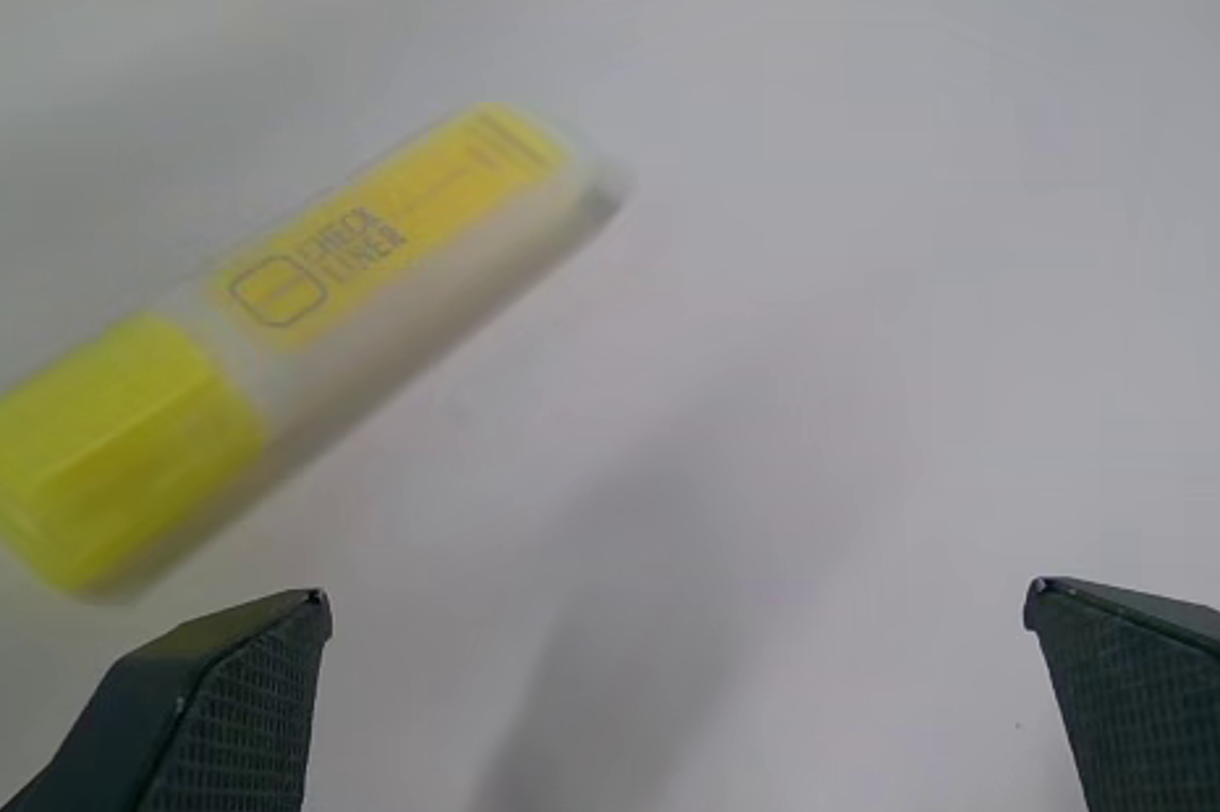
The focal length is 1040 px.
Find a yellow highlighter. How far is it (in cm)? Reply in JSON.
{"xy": [315, 315], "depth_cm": 14.8}
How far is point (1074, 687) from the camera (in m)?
0.094
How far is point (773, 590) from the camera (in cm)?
14.9
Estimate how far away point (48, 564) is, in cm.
12.7
